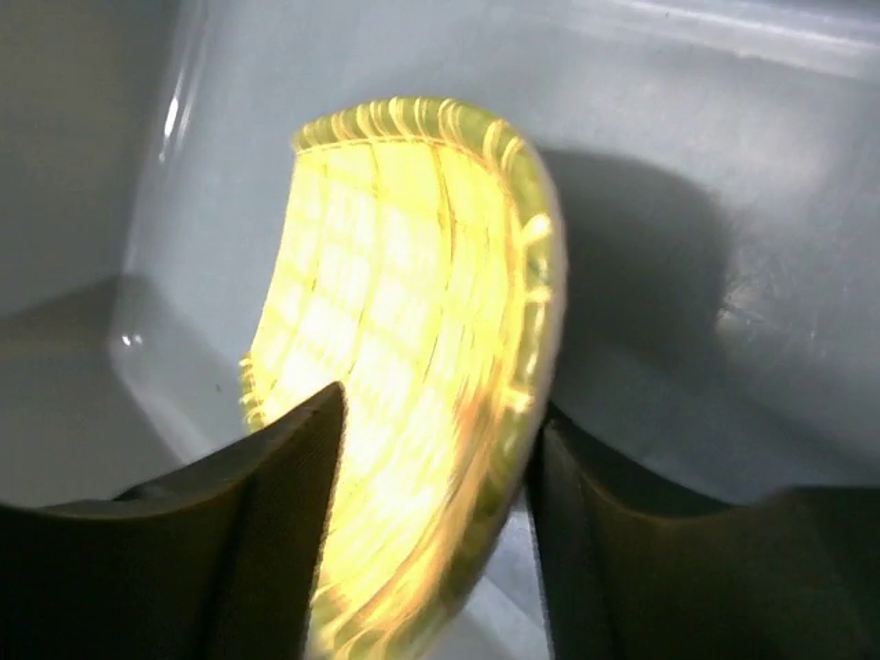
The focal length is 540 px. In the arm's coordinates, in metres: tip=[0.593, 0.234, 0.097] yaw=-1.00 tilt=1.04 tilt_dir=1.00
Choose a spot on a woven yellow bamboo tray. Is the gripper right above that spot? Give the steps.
Woven yellow bamboo tray: pixel (417, 289)
Spot straight below the gripper: (461, 391)
Offset right in the image ≈ -0.029 m
Offset up in the image ≈ 0.033 m
Image right, in the arm's axes = (cos(yaw), sin(yaw)) = (cos(-1.00), sin(-1.00)) = (0.540, -0.841)
Image up, in the arm's axes = (-sin(yaw), cos(yaw)) = (0.841, 0.540)
Move = offset right × image right + offset up × image up = -0.029 × (0.540, -0.841) + 0.033 × (0.841, 0.540) = (0.012, 0.042) m
Target = tip + move = (0.593, 0.234) + (0.012, 0.042) = (0.605, 0.276) m
Length of the move = √(0.012² + 0.042²) = 0.044 m
Lined up (within 0.02 m)? 0.044 ≥ 0.02, so no
